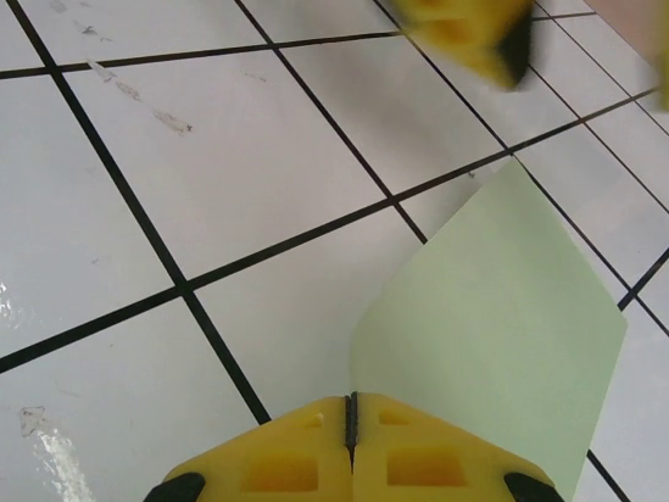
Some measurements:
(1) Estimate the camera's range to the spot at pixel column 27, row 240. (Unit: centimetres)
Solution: 14.2 cm from the camera.
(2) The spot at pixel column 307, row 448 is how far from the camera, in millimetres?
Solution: About 71 mm from the camera.
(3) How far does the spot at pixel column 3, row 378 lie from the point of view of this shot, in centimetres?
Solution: The camera is 12.1 cm from the spot at pixel column 3, row 378.
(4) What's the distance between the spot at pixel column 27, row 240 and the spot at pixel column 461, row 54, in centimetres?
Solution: The distance is about 13.5 cm.
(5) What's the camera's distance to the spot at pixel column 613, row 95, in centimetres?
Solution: The spot at pixel column 613, row 95 sits about 37.6 cm away.
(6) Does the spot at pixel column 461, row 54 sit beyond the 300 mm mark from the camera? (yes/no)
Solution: no
